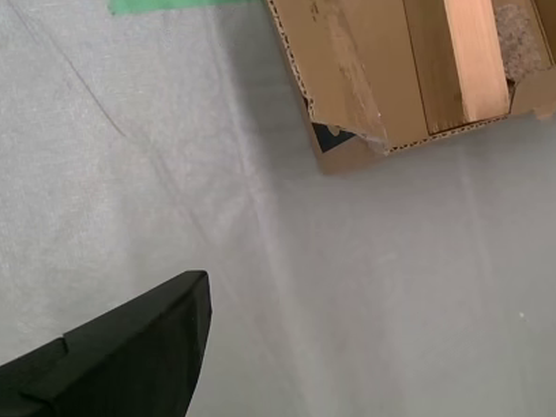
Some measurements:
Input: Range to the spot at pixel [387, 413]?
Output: 37.5 centimetres
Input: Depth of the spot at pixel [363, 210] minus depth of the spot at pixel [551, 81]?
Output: 9.1 centimetres
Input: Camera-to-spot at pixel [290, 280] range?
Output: 36.7 centimetres
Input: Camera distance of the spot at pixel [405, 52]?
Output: 39.8 centimetres
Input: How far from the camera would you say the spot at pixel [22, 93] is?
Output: 33.9 centimetres
